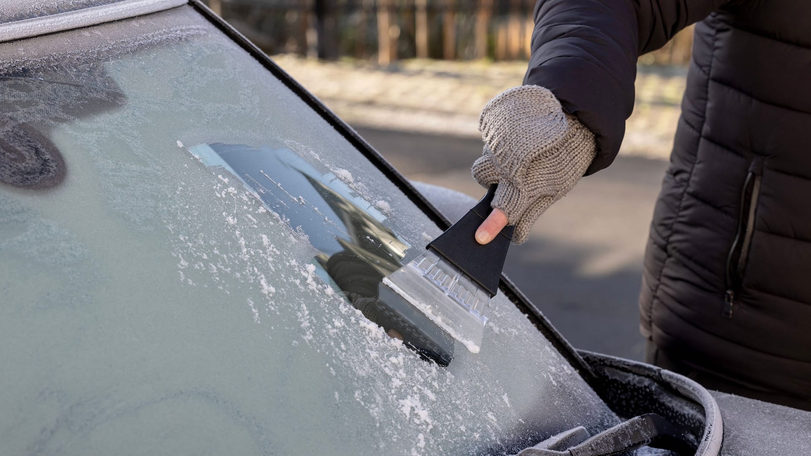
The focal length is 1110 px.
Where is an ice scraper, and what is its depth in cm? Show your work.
Position in the image: (456, 276)
Edges: (436, 324), (495, 185)
Apparent size = sqrt((495 - 436)^2 + (324 - 185)^2) = 151 px
Real size ≈ 12.5 cm
Depth = focal length * real size / apparent size = 1110 * 12.5 / 151 = 91.9 cm
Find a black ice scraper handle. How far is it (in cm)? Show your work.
Position in the image: (474, 251)
Edges: (470, 209), (491, 297)
Apparent size = sqrt((491 - 470)^2 + (297 - 209)^2) = 90 px
Real size ≈ 7.6 cm
Depth = focal length * real size / apparent size = 1110 * 7.6 / 90 = 93.7 cm
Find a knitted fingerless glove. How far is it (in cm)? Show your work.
Position in the image: (530, 153)
Edges: (521, 242), (534, 85)
Apparent size = sqrt((534 - 521)^2 + (242 - 85)^2) = 158 px
Real size ≈ 14.0 cm
Depth = focal length * real size / apparent size = 1110 * 14.0 / 158 = 98.4 cm
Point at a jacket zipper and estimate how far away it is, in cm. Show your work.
Position in the image: (742, 239)
Edges: (726, 317), (758, 161)
Apparent size = sqrt((758 - 726)^2 + (317 - 161)^2) = 159 px
Real size ≈ 17.9 cm
Depth = focal length * real size / apparent size = 1110 * 17.9 / 159 = 125.0 cm
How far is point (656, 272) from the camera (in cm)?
137.8
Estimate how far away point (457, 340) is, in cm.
90.4
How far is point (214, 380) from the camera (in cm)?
79.4
